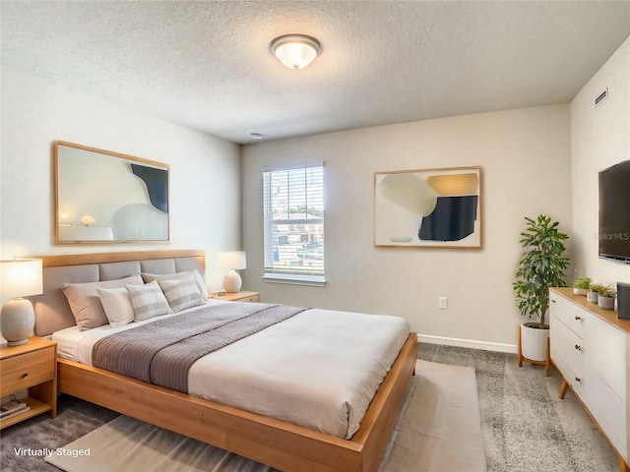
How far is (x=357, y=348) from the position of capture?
85.6 inches

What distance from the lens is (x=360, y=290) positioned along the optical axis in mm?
4289

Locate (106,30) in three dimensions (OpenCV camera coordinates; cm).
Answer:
(-134, -132, 215)

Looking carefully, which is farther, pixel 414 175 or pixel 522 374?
pixel 414 175

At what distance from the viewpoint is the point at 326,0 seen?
1883mm

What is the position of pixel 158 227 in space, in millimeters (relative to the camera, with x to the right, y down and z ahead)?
(-1752, -94, 3748)

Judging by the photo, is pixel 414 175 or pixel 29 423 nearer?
pixel 29 423

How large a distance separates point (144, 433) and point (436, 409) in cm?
203

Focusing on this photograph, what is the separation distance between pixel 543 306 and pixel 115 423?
3.74 m

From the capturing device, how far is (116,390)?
2.20m

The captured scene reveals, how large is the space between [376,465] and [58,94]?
3.65 m

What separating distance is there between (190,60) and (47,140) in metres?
1.42

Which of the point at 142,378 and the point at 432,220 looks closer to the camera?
the point at 142,378

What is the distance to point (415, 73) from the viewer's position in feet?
8.98

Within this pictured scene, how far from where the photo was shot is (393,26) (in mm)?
2107

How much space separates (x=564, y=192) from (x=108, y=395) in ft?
14.3

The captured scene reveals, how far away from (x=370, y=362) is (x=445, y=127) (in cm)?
295

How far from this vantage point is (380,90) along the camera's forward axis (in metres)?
3.09

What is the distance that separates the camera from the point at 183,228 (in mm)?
4086

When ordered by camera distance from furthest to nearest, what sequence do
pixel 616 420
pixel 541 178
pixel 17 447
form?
pixel 541 178 → pixel 17 447 → pixel 616 420

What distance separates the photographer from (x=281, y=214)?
4789mm

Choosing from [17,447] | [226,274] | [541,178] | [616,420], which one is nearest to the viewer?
[616,420]

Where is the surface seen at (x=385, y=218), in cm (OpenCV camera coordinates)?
(87, -21, 412)
